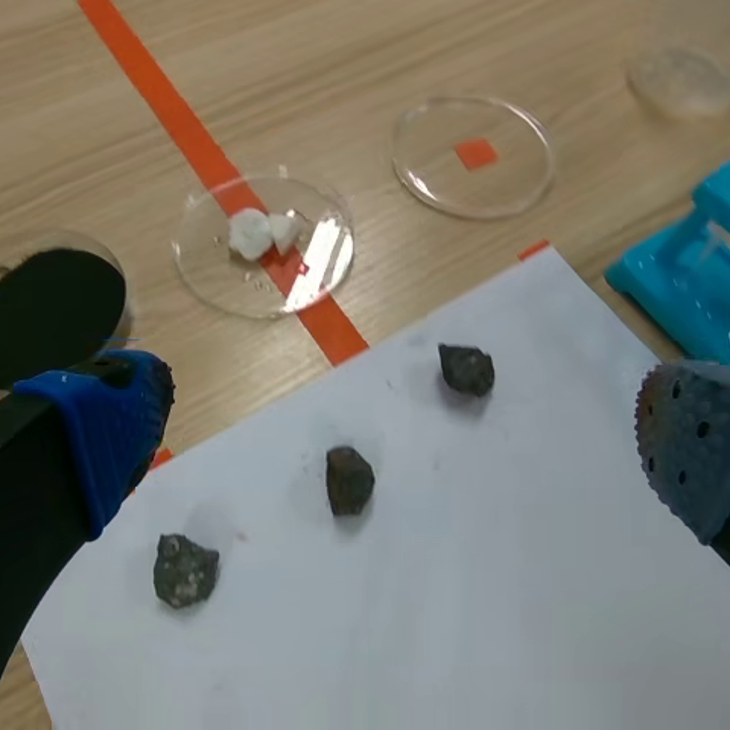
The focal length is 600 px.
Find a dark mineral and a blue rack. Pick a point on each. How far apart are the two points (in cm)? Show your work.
Dark mineral: pixel (186, 569), depth ≈ 21.9 cm
Blue rack: pixel (727, 315), depth ≈ 28.0 cm
Offset in the image plane ≈ 26.0 cm
Depth offset = 28.0 − 21.9 = 6.1 cm
Straight-line distance = √(offset in the image plane² + depth offset²) = √(26.0² + 6.1²) = 26.7 cm
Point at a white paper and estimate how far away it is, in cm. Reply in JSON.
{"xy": [514, 584], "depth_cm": 23.7}
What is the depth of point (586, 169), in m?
0.339
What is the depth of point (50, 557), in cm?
8.6
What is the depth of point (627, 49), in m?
0.386
